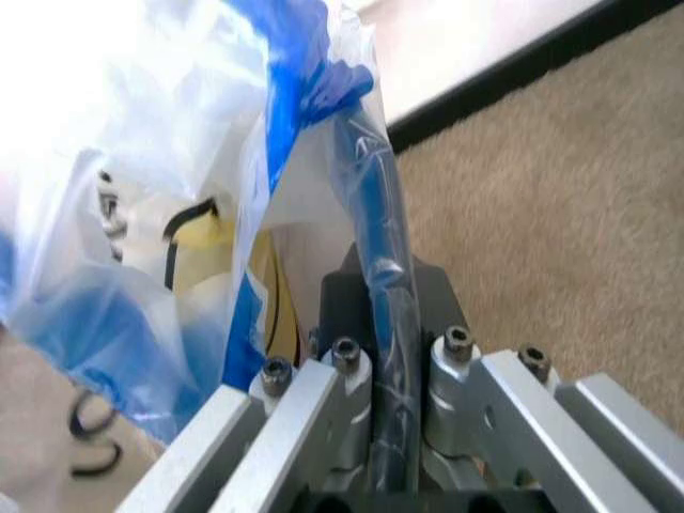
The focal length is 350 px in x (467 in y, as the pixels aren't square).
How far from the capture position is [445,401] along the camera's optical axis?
0.293ft

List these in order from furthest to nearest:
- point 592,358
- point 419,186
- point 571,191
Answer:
point 419,186, point 571,191, point 592,358

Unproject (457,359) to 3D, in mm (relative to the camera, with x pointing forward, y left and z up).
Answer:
(88, -30, -20)

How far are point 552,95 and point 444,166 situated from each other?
0.519ft

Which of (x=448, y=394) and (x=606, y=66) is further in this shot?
(x=606, y=66)

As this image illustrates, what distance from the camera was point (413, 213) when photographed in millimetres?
529

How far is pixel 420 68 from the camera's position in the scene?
0.487 m

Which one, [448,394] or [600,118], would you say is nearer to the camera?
[448,394]

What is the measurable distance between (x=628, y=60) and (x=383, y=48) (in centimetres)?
31.4

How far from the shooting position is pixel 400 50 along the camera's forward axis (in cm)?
47.0

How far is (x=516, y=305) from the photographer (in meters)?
0.406

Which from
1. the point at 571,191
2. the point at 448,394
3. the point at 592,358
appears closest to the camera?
the point at 448,394

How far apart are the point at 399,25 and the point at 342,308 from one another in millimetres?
424

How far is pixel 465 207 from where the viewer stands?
0.486 meters

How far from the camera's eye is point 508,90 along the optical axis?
0.507 metres

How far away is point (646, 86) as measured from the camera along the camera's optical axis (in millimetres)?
418

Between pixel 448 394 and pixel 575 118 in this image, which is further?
pixel 575 118

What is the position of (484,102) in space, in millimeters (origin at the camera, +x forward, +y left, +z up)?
(519, -218, 175)

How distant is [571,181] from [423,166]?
201 mm

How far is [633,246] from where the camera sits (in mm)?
365

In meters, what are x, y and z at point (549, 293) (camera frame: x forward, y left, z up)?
(0.391, -0.239, -0.031)

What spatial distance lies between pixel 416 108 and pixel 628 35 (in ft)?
0.912

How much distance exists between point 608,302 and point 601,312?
0.035 feet
